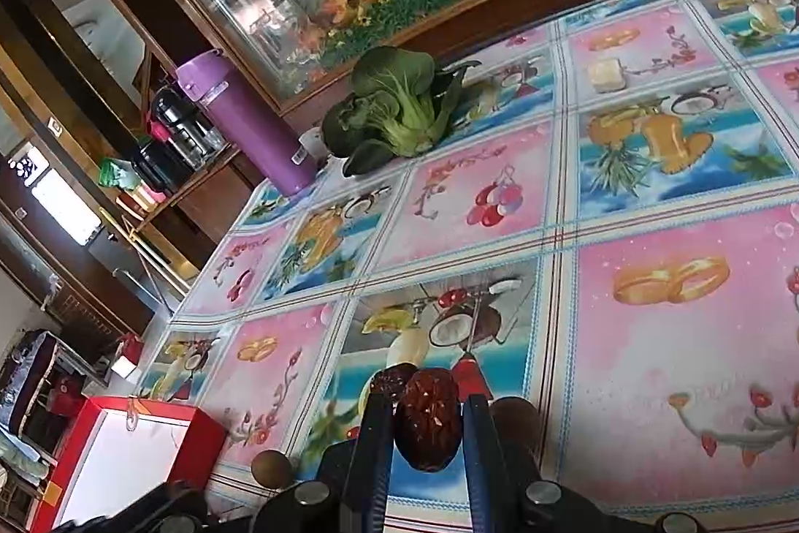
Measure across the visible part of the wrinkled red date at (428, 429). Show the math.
Physical span: about 2.9 cm
Edges: (428, 368), (428, 471)
Apparent span = 471 - 368 = 103 px
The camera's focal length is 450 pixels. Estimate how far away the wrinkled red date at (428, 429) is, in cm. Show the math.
Depth = focal length * physical span / apparent span = 450 * 2.9 / 103 = 12.7 cm
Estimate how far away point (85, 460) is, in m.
0.363
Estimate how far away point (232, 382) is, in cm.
32.3
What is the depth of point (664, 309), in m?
0.169
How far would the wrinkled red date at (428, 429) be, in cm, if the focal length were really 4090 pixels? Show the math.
Depth = focal length * physical span / apparent span = 4090 * 2.9 / 103 = 115.2 cm
